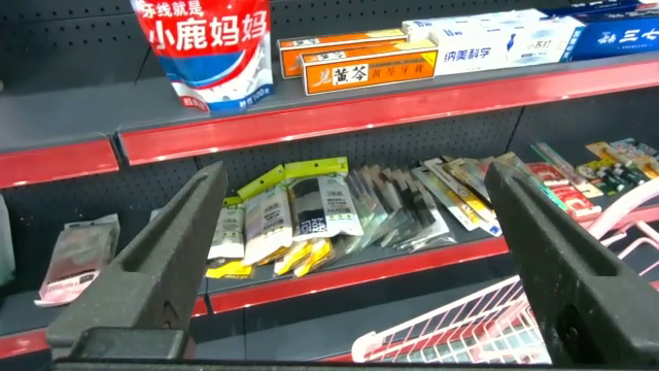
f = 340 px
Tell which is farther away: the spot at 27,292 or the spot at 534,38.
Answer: My answer is the spot at 27,292.
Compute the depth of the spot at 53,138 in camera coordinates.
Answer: Roughly 40.6 cm.
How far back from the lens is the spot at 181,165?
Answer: Its depth is about 80.0 cm.
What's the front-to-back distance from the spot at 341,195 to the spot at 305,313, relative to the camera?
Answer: Close to 28.4 cm.
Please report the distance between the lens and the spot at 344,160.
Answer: I'd say 81.4 cm.
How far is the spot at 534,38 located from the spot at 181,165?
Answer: approx 72.6 cm
